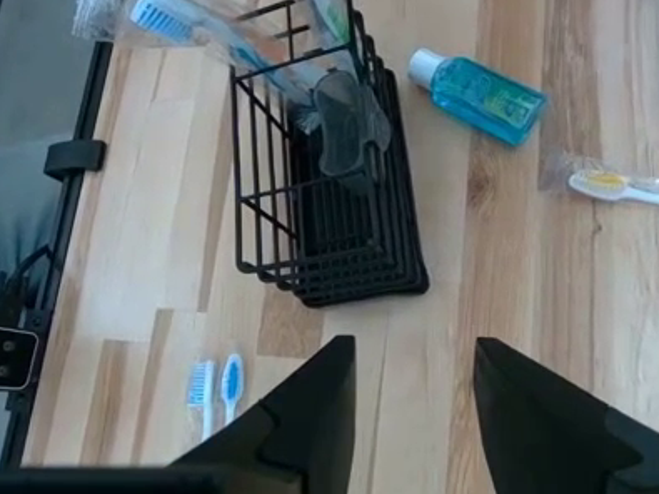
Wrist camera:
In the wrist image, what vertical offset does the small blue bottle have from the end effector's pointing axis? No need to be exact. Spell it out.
four centimetres up

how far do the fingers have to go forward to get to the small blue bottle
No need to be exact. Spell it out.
twenty-six centimetres

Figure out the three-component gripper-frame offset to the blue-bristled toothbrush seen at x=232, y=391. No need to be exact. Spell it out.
ten centimetres left, then fourteen centimetres down, then twenty centimetres forward

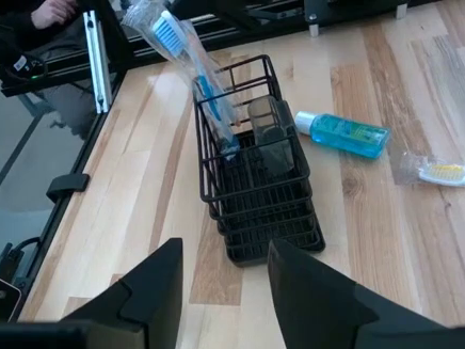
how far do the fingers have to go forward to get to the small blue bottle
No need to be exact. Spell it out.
twenty-three centimetres

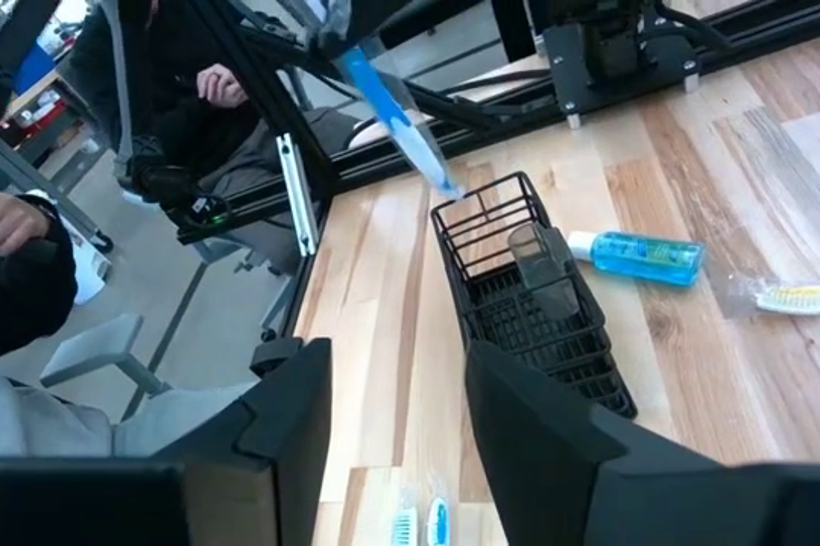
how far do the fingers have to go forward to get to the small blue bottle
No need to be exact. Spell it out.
twenty-five centimetres

